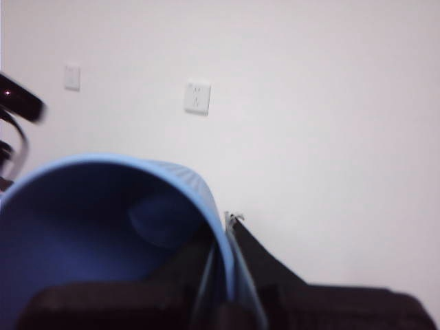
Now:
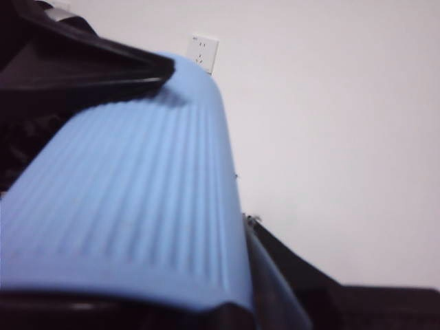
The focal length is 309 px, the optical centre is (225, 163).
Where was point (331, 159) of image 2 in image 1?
[321, 180]
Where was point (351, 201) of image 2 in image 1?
[343, 216]
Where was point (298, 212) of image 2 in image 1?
[298, 230]
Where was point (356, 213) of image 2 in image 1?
[349, 226]
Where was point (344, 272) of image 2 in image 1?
[347, 281]
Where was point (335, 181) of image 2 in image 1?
[326, 199]
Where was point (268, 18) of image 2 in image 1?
[250, 66]
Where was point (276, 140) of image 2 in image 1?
[271, 168]
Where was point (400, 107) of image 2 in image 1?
[373, 129]
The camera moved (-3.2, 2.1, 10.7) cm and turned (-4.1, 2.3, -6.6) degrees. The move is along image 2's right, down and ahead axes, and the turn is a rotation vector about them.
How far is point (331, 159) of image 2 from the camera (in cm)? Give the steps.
Match in image 1: (321, 180)
Lens distortion: small
With the camera's turn undone = (321, 180) rotated by (4.1, -2.3, 6.6) degrees = (306, 168)
Shift in x = 306 − 331 = -25 px
Pixels from centre = 306 − 225 = 81 px
Depth = (focal length × move right − pixels from centre × move ahead) / shift = (309 × (-3.2) − 81 × 10.7) / (-25) = (-988.8 − 866.7) / (-25) = -1855.5 / (-25) = 74.2 cm
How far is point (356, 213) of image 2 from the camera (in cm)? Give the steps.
Match in image 1: (349, 226)
Lens distortion: small
With the camera's turn undone = (349, 226) rotated by (4.1, -2.3, 6.6) degrees = (327, 215)
Shift in x = 327 − 356 = -29 px
Pixels from centre = 327 − 225 = 102 px
Depth = (focal length × move right − pixels from centre × move ahead) / shift = (309 × (-3.2) − 102 × 10.7) / (-29) = (-988.8 − 1091.4) / (-29) = -2080.2 / (-29) = 71.7 cm
